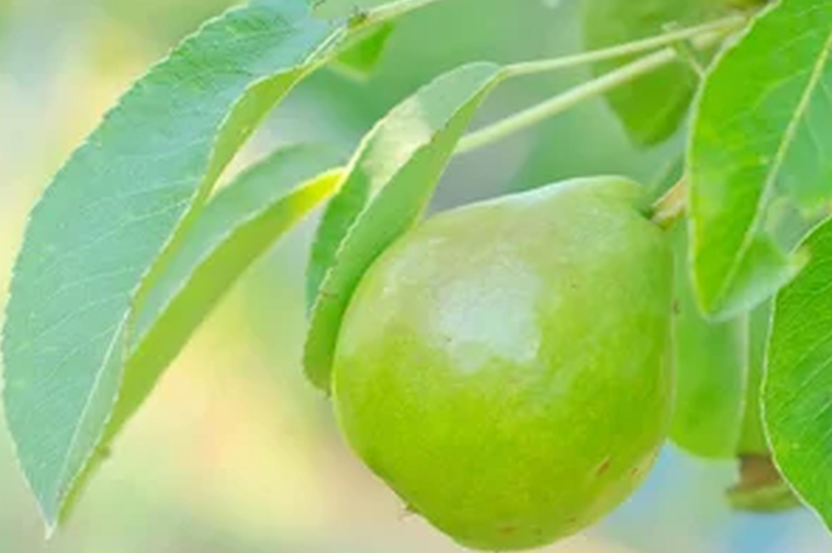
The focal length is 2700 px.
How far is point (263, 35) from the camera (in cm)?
37.7
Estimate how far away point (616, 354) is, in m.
0.377
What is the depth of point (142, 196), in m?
0.358
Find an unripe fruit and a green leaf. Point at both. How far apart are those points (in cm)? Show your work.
Unripe fruit: pixel (514, 362), depth ≈ 37.0 cm
Green leaf: pixel (133, 227), depth ≈ 35.5 cm
Difference across the image ≈ 5.3 cm
Depth difference = 37.0 − 35.5 = 1.5 cm
Straight-line distance = √(difference across the image² + depth difference²) = √(5.3² + 1.5²) = 5.5 cm
